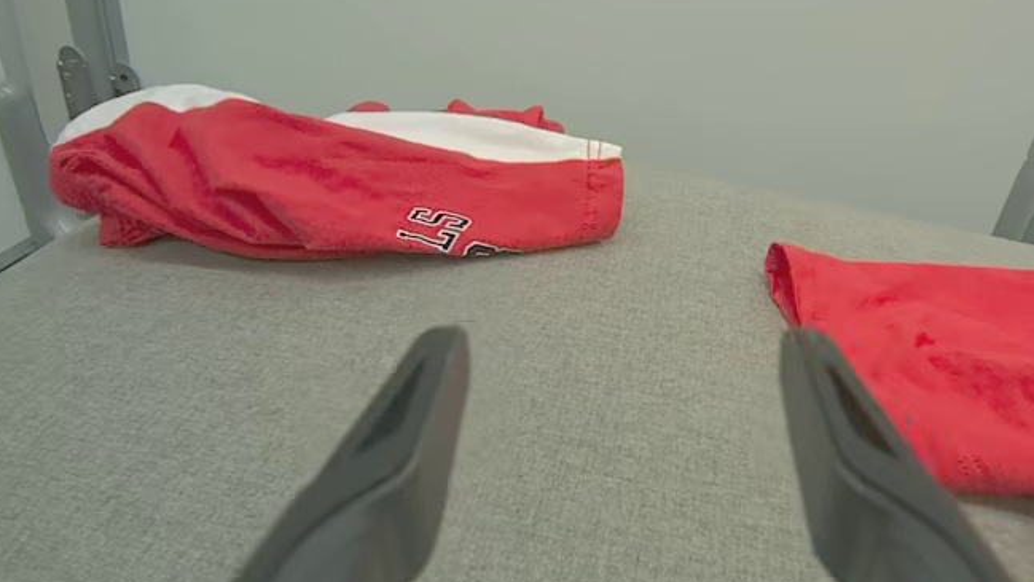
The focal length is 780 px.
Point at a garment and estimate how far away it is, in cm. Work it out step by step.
Location: (228, 173)
Opposite edges: (49, 160), (620, 197)
Apparent size = √((620 - 49)² + (197 - 160)²) = 572 px
True size ≈ 25.1 cm
Distance from the camera = focal length × true size / apparent size = 780 × 25.1 / 572 = 34.2 cm
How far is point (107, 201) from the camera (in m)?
0.328
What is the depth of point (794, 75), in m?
0.711
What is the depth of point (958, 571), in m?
0.073
